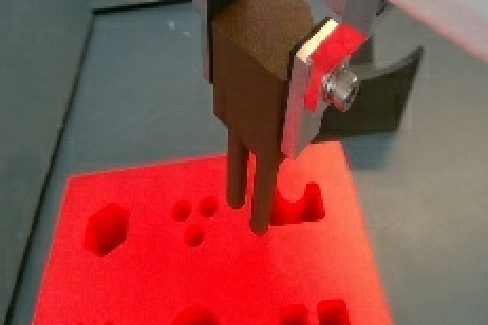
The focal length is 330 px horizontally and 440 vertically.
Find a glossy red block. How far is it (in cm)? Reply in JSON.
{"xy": [148, 264], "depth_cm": 23.0}
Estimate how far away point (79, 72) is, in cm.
41.9
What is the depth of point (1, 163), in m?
0.30
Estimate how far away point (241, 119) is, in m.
0.14
